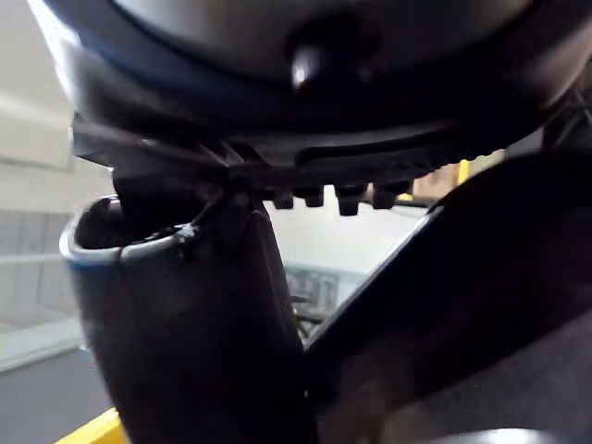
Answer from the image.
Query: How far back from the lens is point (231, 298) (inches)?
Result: 2.6
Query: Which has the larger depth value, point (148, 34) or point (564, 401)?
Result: point (564, 401)
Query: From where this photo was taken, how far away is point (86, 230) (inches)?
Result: 3.0
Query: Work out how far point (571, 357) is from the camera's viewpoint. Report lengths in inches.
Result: 2.9
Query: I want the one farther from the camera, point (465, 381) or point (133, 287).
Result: point (465, 381)
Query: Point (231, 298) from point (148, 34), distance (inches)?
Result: 2.1
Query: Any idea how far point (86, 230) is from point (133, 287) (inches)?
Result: 1.0
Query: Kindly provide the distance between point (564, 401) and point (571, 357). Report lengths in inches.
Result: 0.6
